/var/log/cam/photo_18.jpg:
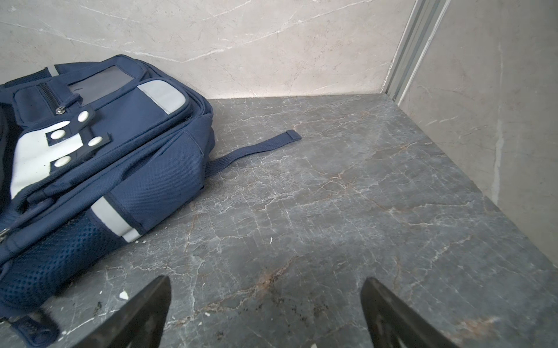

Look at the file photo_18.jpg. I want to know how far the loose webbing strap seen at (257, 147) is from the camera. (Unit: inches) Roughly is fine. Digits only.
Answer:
12
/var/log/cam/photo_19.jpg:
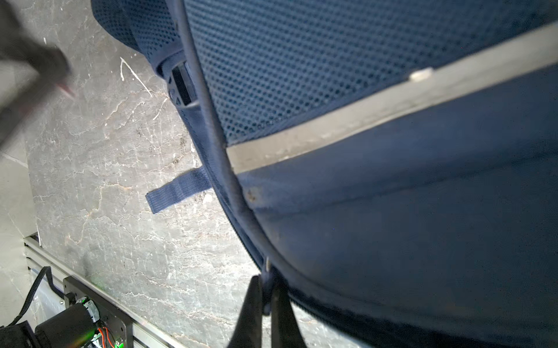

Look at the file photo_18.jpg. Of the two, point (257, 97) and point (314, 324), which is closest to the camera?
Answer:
point (314, 324)
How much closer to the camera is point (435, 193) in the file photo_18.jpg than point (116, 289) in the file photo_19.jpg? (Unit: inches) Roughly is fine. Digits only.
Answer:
3
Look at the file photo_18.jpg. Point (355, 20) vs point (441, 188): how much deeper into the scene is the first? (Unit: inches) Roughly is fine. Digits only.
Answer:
4
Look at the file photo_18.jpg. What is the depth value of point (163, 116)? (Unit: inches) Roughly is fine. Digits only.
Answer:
8
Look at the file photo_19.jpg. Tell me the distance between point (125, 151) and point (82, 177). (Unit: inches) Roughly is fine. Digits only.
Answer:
5
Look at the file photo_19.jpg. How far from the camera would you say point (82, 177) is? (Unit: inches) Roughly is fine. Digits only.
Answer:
12
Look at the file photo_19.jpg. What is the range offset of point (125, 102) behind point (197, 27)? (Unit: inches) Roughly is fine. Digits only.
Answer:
6
